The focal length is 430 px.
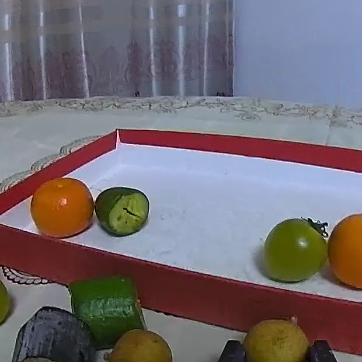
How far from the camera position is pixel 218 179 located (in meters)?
0.352

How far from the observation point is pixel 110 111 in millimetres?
616

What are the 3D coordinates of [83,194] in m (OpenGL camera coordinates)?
(-0.064, -0.008, -0.282)

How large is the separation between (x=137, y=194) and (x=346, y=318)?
155mm

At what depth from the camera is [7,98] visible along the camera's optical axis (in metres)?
0.922

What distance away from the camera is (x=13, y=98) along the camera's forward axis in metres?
0.932

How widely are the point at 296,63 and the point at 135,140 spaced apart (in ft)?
3.022

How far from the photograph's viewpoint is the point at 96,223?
29.8cm

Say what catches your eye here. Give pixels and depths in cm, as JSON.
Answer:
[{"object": "tray", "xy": [216, 293], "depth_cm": 18.3}]

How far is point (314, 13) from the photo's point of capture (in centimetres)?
110.5

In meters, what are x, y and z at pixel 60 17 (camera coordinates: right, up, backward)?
(-0.307, 0.401, -0.993)

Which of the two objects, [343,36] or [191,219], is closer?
[191,219]

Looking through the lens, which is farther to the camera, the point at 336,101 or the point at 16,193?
the point at 336,101

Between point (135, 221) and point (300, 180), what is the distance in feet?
0.446

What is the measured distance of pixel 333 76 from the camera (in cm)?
111.4

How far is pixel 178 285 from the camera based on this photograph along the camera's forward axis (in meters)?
0.190

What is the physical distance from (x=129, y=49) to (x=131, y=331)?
105.0cm

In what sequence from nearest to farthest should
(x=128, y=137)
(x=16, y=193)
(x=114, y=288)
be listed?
(x=114, y=288) → (x=16, y=193) → (x=128, y=137)
